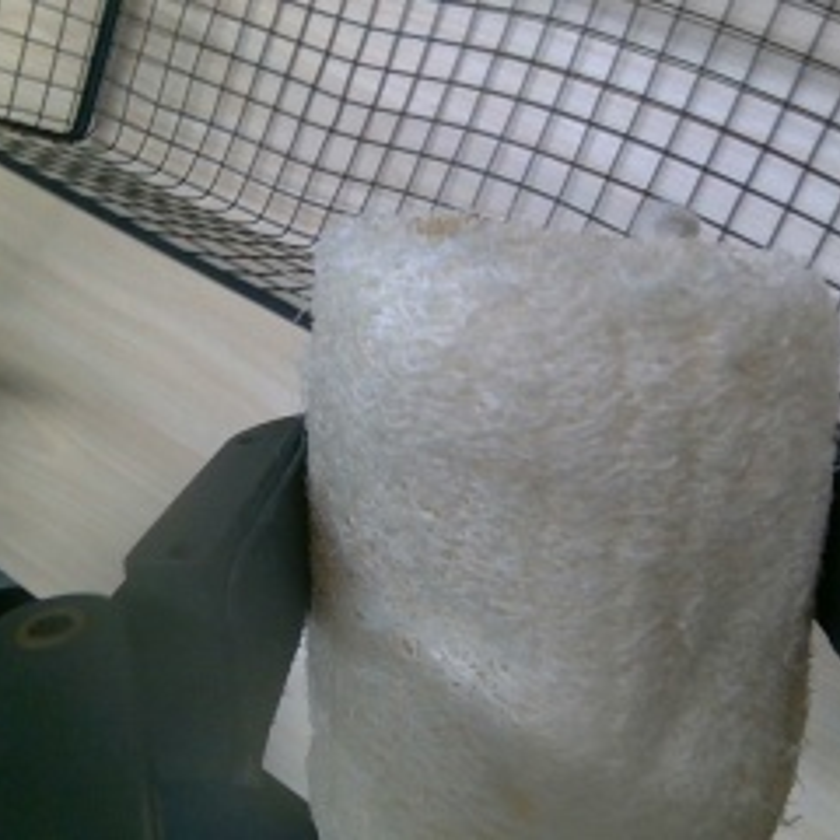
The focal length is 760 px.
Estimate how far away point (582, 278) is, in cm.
6.5
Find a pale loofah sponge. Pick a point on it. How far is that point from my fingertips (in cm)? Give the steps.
Where the fingertips would meet: pixel (545, 463), depth ≈ 11.2 cm
Pale loofah sponge: pixel (572, 386), depth ≈ 6.6 cm
Forward = object depth - fingertip depth = 6.6 - 11.2 = -4.6 cm
Right of the fingertips ≈ -0.1 cm
Down from the fingertips ≈ -0.9 cm
Straight-line distance = √(forward² + right² + down²) = √((-4.6)² + (-0.1)² + (-0.9)²) = 4.7 cm
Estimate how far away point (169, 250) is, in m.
0.196
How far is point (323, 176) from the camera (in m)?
0.276
